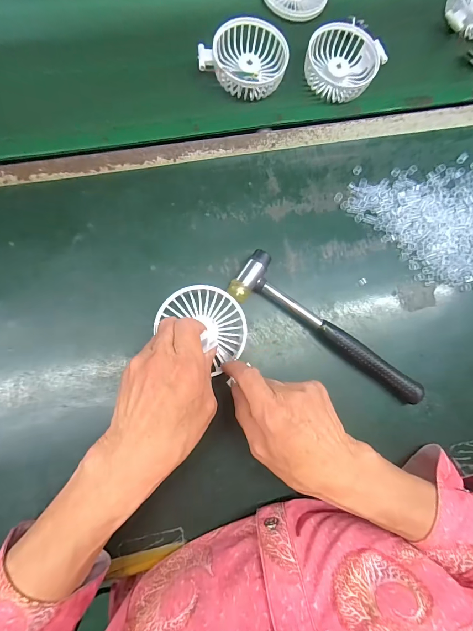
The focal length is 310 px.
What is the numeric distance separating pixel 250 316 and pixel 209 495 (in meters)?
0.188

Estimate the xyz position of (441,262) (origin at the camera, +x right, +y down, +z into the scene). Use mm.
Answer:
(242, -63, 368)

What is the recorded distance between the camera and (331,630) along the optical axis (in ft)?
0.660

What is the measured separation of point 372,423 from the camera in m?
0.344

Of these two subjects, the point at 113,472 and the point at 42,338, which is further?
the point at 42,338

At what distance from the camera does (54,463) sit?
306 millimetres

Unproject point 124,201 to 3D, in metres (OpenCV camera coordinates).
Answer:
(-0.124, -0.127, 0.347)

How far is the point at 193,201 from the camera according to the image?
35.4 centimetres

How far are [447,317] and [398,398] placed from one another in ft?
0.395

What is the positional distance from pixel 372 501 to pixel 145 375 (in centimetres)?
20.3

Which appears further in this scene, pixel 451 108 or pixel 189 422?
pixel 451 108

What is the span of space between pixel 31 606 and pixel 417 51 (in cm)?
72.2

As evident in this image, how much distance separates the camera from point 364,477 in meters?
0.250

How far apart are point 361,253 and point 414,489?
0.798 feet

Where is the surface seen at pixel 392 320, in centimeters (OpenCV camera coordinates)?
(18.1, 0.6, 36.4)

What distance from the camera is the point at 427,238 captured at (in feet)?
1.206

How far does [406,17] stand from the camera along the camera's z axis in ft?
1.442

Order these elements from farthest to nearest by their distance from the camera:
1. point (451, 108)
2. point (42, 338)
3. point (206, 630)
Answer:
1. point (451, 108)
2. point (42, 338)
3. point (206, 630)

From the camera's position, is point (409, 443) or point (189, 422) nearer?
point (189, 422)

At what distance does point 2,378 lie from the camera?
1.024ft

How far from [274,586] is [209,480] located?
11.3 cm

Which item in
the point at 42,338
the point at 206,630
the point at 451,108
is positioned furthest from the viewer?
the point at 451,108

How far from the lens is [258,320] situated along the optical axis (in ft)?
1.132
